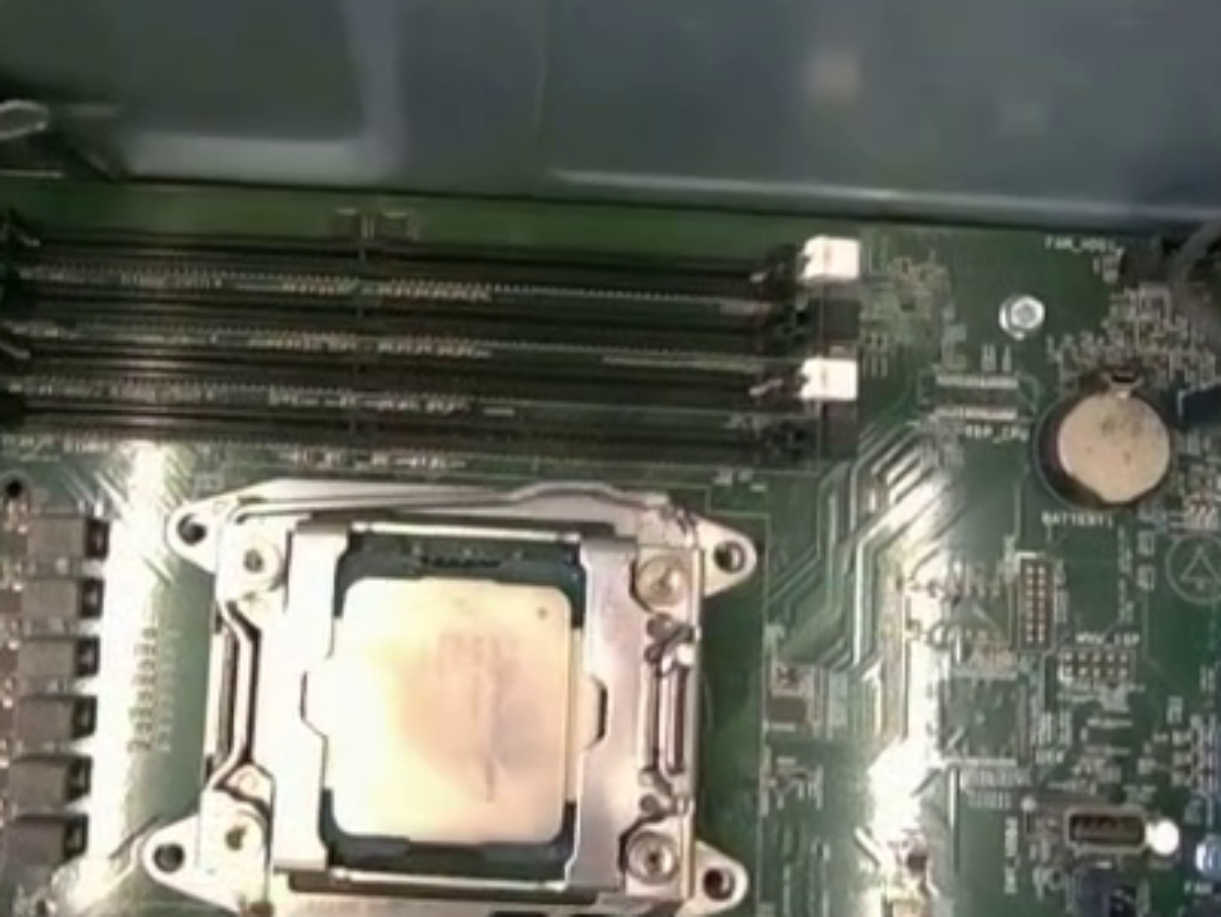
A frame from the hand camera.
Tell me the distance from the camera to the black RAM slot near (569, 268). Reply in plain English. The camera is 0.214 m from the black RAM slot near (569, 268).
